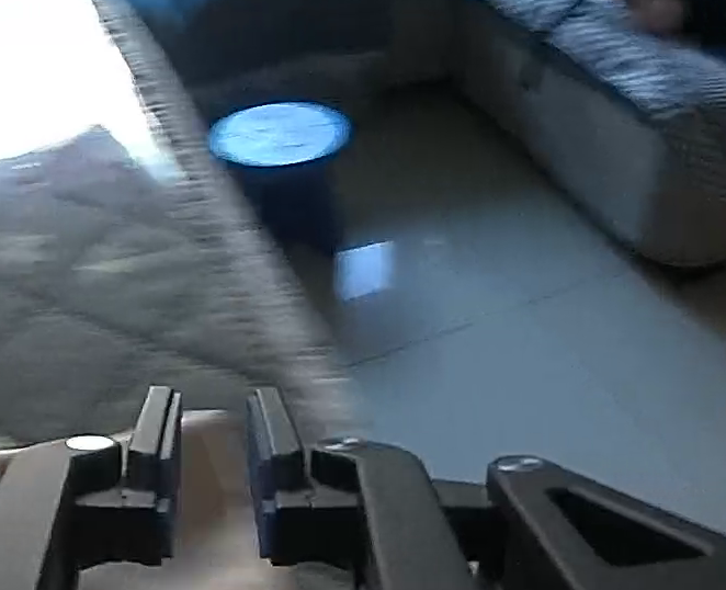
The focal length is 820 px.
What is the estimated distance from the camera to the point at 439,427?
1.088 m

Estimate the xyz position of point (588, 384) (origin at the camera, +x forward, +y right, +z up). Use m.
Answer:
(1.146, 0.329, -0.132)

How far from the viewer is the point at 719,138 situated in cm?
107.6

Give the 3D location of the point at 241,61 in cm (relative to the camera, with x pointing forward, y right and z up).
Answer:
(147.5, -22.2, 43.8)

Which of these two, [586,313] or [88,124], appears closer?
[88,124]

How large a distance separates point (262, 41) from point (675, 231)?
0.822 m

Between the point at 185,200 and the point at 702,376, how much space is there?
1030 mm

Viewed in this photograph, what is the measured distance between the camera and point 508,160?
1.567 meters

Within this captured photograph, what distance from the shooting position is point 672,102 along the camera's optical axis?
109.3cm

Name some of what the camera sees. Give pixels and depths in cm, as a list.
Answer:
- blue stool (282, 137): 124.0 cm
- tiled floor (594, 329): 123.0 cm
- blue sofa (704, 66): 111.1 cm

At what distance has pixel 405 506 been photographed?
0.274ft

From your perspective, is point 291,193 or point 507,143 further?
point 507,143

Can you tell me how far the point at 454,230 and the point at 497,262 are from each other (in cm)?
10.5

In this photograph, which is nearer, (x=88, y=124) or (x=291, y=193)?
(x=88, y=124)

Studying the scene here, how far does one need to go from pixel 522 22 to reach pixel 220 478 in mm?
1331

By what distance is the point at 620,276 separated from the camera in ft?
4.318

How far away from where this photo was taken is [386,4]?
1540mm

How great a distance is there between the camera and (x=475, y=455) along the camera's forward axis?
1053mm
